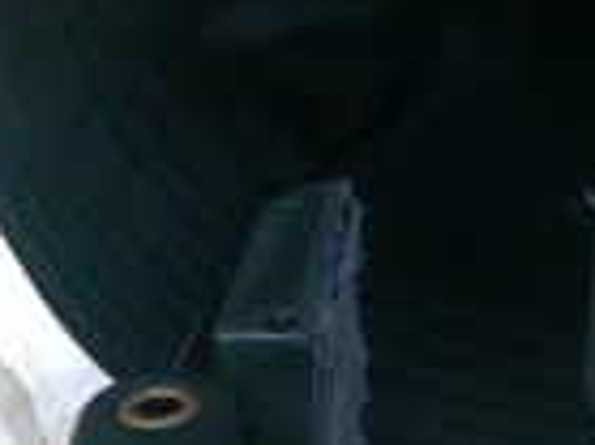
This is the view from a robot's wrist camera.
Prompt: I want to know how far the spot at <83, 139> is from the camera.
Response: 24.4 centimetres

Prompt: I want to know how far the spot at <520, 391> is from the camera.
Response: 21.9 centimetres

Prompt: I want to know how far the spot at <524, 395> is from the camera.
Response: 21.9 centimetres

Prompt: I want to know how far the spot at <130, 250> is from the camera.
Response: 23.8 centimetres

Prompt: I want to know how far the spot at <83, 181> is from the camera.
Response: 24.4 centimetres

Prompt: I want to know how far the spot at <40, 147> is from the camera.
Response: 24.9 centimetres

